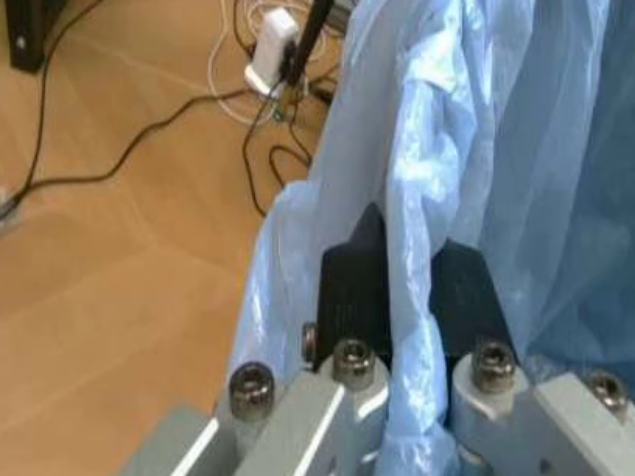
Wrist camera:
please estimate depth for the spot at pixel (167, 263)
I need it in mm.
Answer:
989 millimetres
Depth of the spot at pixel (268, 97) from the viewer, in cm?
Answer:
130.1 centimetres
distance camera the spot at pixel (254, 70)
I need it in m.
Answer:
1.317 metres
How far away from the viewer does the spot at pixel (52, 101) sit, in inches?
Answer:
43.1 inches
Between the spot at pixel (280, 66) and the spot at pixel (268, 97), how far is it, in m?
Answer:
0.073 metres
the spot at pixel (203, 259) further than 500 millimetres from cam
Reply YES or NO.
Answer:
YES
